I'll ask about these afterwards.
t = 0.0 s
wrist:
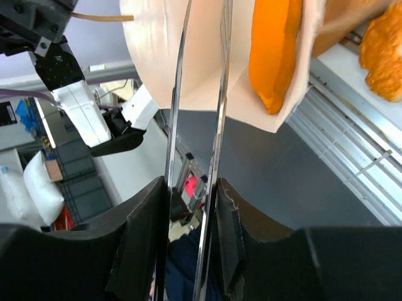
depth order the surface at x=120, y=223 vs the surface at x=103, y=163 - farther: surface at x=103, y=163
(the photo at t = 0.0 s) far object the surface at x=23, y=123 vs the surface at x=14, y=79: surface at x=23, y=123
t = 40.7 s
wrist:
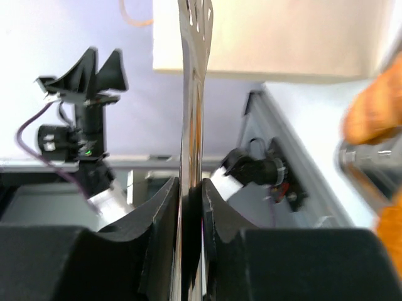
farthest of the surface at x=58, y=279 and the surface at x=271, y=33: surface at x=271, y=33
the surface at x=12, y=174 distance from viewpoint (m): 0.856
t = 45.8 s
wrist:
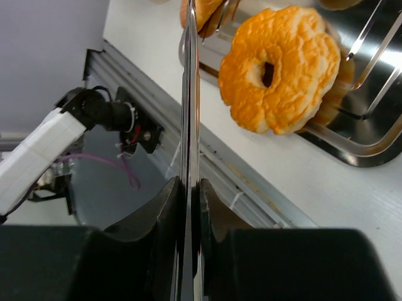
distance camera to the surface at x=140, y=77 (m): 0.539
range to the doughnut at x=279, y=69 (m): 0.256
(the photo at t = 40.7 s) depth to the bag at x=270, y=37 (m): 0.333
